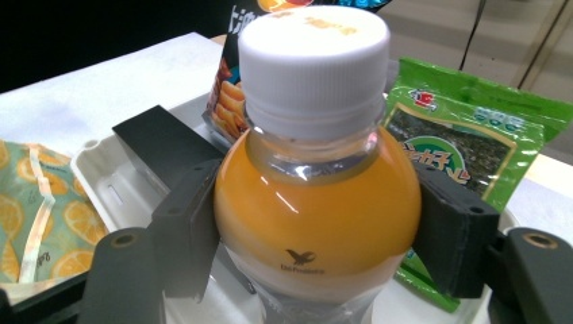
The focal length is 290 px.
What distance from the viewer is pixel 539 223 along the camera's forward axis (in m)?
0.23

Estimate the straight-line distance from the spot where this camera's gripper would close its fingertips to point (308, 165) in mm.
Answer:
48

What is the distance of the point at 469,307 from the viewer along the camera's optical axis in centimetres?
18.1

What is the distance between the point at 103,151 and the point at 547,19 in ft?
4.50

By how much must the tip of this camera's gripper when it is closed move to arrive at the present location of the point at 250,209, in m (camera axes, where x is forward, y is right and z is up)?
(-0.043, -0.017, -0.005)

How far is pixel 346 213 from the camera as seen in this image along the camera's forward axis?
0.07 m

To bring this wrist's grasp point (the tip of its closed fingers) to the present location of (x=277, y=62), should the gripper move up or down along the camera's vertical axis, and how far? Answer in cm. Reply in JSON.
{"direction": "up", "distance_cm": 2.4}

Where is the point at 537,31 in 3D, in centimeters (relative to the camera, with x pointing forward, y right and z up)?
(103.1, 88.7, 45.9)

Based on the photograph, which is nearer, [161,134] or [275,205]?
[275,205]

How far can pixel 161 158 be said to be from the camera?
0.23 meters

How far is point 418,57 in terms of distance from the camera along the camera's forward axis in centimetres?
136.1

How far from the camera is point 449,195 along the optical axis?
7.6 centimetres

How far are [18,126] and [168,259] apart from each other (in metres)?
0.45

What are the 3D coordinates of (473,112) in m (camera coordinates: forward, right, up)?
(0.207, 0.134, 0.035)

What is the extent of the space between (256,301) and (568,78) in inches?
54.82

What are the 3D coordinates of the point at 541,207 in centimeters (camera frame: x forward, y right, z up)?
(24.3, 21.3, -3.8)

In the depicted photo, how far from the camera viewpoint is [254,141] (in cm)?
7.2

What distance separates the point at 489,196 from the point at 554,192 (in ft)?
0.40

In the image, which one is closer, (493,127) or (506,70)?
(493,127)

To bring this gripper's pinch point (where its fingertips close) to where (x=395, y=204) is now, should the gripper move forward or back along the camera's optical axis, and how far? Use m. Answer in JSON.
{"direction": "back", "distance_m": 0.043}

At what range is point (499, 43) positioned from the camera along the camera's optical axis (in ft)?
3.67

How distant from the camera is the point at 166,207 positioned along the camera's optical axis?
72 mm

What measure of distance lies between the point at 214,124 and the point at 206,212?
0.22m

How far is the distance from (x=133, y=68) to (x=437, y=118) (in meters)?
0.48

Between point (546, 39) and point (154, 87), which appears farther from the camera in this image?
point (546, 39)

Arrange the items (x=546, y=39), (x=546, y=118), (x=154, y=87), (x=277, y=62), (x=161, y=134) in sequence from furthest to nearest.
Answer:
(x=546, y=39) → (x=154, y=87) → (x=161, y=134) → (x=546, y=118) → (x=277, y=62)

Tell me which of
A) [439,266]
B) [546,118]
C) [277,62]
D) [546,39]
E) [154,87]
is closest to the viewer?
[277,62]
